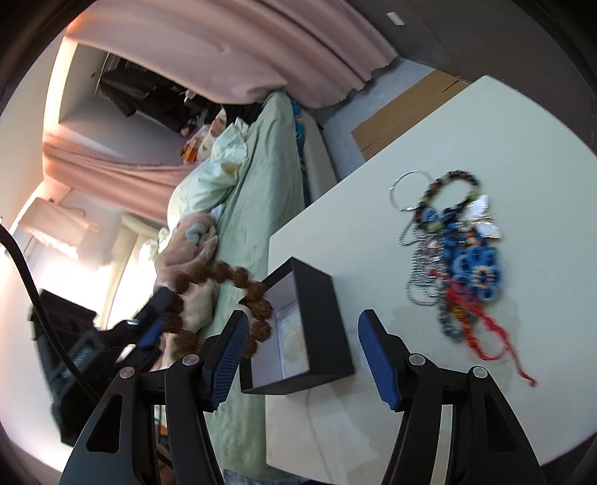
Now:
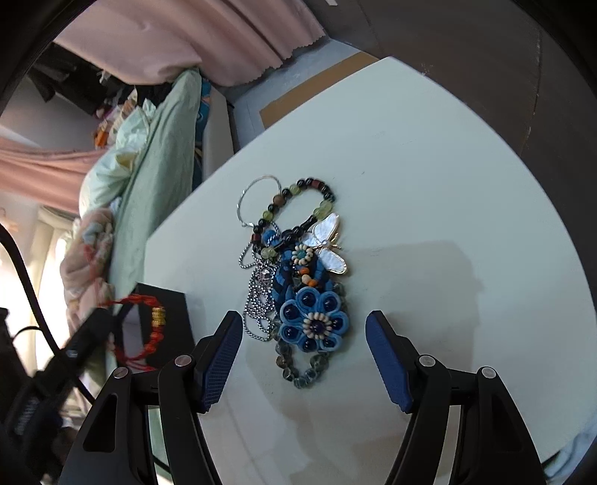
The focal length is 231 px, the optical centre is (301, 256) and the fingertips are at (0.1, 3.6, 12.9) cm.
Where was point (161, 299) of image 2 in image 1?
[310, 276]
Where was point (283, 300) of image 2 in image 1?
[454, 257]
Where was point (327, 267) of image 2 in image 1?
[485, 234]
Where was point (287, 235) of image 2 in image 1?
[450, 211]
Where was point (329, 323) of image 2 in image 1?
[490, 275]
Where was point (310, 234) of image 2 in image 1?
[467, 211]
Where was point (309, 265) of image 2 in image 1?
[473, 232]
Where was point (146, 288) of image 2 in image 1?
[300, 264]
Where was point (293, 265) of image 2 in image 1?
[458, 233]
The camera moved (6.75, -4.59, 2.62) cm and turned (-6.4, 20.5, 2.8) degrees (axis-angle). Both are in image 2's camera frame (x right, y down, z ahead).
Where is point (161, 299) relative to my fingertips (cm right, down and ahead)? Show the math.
In image 1: (310, 276)
Lens distortion: too large to triangulate
Estimated depth ≈ 19.1 cm
Right of the camera ≈ -13.7 cm
Down from the camera ≈ 4.1 cm
Offset = (right, down, depth) - fingertips = (-13.7, 4.1, 19.1) - (0.1, 3.6, 12.9) = (-13.8, 0.5, 6.2) cm
Is that point where the fingertips would close? no
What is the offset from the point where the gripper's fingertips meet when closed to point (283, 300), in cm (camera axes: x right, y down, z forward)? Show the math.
In image 1: (454, 257)
Lens distortion: too large to triangulate
Estimated depth ≈ 13.9 cm
Right of the camera = (x - centre x) · depth / focal length = (283 - 301) · 13.9 / 231 = -1.1 cm
Down from the camera = (y - centre y) · depth / focal length = (300 - 256) · 13.9 / 231 = 2.6 cm
Offset = (right, down, depth) - fingertips = (-1.1, 2.6, 13.9) - (0.1, 3.6, 12.9) = (-1.2, -1.0, 1.0) cm
Is that point where the fingertips would close? maybe
